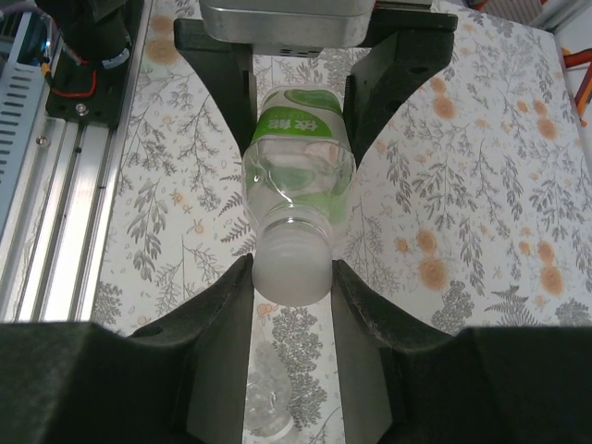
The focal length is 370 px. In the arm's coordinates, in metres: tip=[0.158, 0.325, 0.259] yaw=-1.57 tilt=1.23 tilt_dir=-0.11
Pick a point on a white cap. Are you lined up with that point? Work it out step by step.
White cap: pixel (290, 266)
Where the gripper would land if lowered vertically: (293, 267)
Offset right in the picture ≈ -0.005 m
Offset up in the picture ≈ -0.003 m
Picture right, in the arm's axes = (cos(yaw), sin(yaw)) = (cos(-1.57), sin(-1.57)) = (0.001, -1.000)
Picture up, in the arm's axes = (-sin(yaw), cos(yaw)) = (1.000, 0.001)
Move = offset right × picture right + offset up × picture up = -0.005 × (0.001, -1.000) + (-0.003) × (1.000, 0.001) = (-0.003, 0.005) m
Goal = tip + move = (0.158, 0.325) + (-0.003, 0.005) = (0.155, 0.330) m
Distance to move = √((-0.003)² + 0.005²) = 0.006 m
Lined up (within 0.02 m)? 0.006 < 0.02, so yes
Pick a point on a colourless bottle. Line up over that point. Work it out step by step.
Colourless bottle: pixel (269, 407)
Where the gripper would land if lowered vertically: (293, 267)
Offset right in the picture ≈ 0.049 m (measured in the arm's xy plane; from this camera angle, the point appears left of the landing spot)
Offset up in the picture ≈ -0.085 m
Picture right, in the arm's axes = (cos(yaw), sin(yaw)) = (cos(-1.57), sin(-1.57)) = (0.001, -1.000)
Picture up, in the arm's axes = (-sin(yaw), cos(yaw)) = (1.000, 0.001)
Move = offset right × picture right + offset up × picture up = 0.049 × (0.001, -1.000) + (-0.085) × (1.000, 0.001) = (-0.085, -0.049) m
Goal = tip + move = (0.158, 0.325) + (-0.085, -0.049) = (0.073, 0.276) m
Distance to move = √((-0.085)² + (-0.049)²) = 0.098 m
Lined up before the move (within 0.02 m)? 0.098 ≥ 0.02, so no
